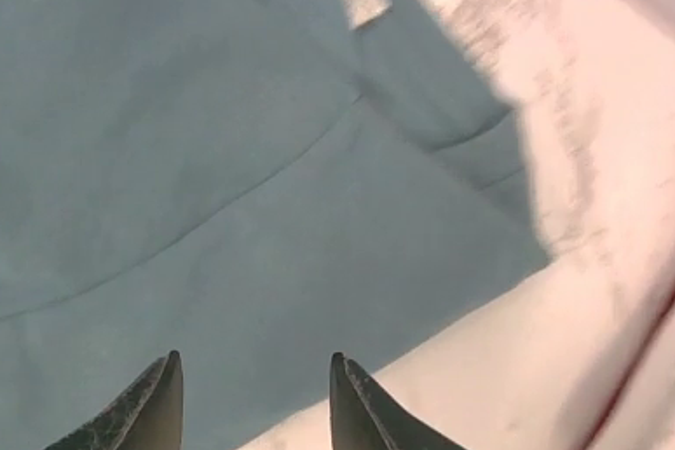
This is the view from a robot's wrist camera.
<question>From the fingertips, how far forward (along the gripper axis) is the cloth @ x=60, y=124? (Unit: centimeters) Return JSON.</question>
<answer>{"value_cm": 13.4}</answer>
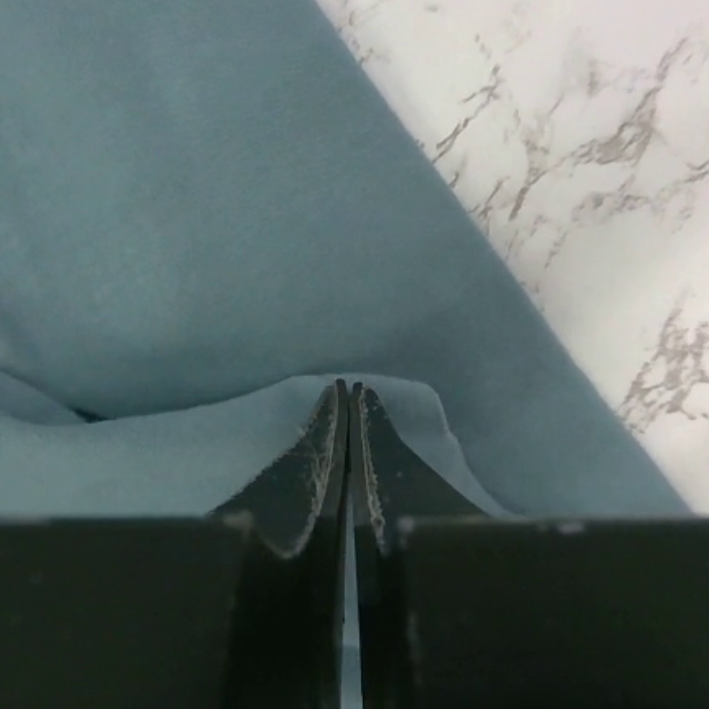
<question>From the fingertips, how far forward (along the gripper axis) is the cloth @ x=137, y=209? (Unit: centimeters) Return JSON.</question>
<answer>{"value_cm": 4.6}</answer>
